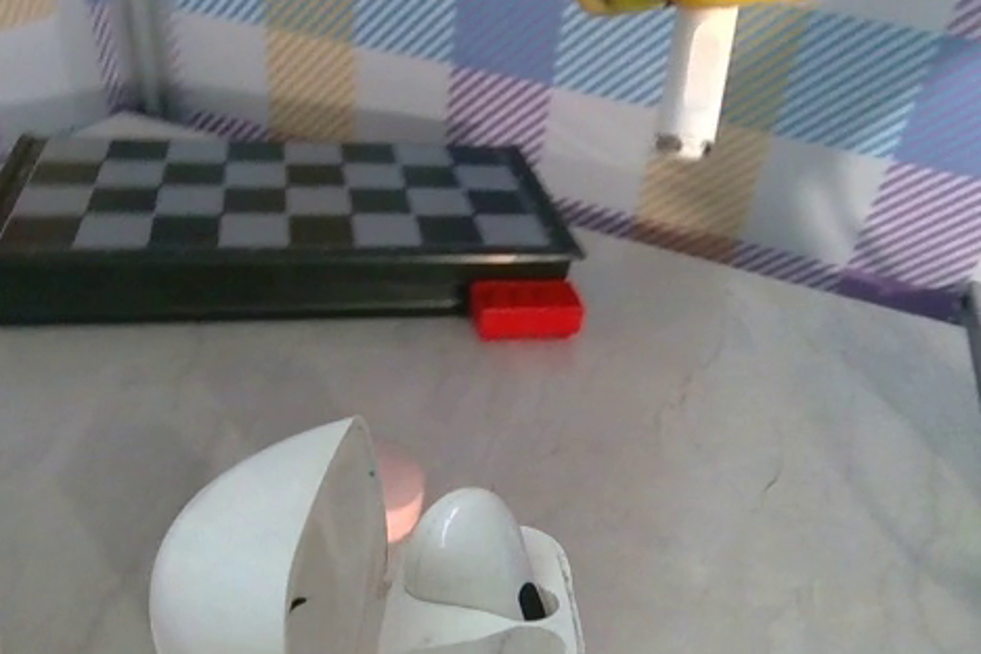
Which way should the wrist shift in the image, right or left, to go from hovering above the white seated earbud seen at (466,560) to hovering above the lid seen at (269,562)?
Answer: Left.
If someone who confuses left with right were asked to point at the object on the right here, which would they point at, the lid or the white seated earbud seen at (466,560)?
Answer: The lid.
